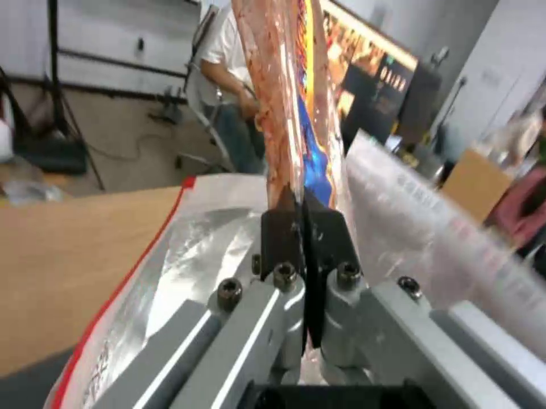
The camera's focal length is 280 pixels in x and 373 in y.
<question>distance from camera to the spot at (518, 200)? Roughly is fine.</question>
<answer>The camera is 2.7 m from the spot at (518, 200).</answer>
<question>Depth-wise, how much farther is the spot at (78, 26) than the spot at (305, 137)? Roughly is fine.</question>
<answer>1.9 m more distance.</answer>
<question>Do you think the tray at pixel (284, 85) or the spot at (42, 236) is closer to the camera?</question>
<answer>Going with the tray at pixel (284, 85).</answer>
<question>Give me the depth of the spot at (8, 78). Roughly is fine.</question>
<answer>It's 1.9 m away.</answer>
<question>From this vantage point, how far off is the spot at (202, 149)? Roughly is fine.</question>
<answer>About 2.5 m.</answer>
<question>So how far away from us is the spot at (144, 80) in this picture? Roughly is fine.</question>
<answer>Depth: 2.5 m.</answer>
<question>Using depth, how far is the tray at pixel (284, 85) from the spot at (8, 78)? Roughly is fine.</question>
<answer>~2.6 m</answer>
<question>How far is the spot at (78, 26) away from the spot at (518, 200)? Roughly is fine.</question>
<answer>Around 4.1 m.</answer>
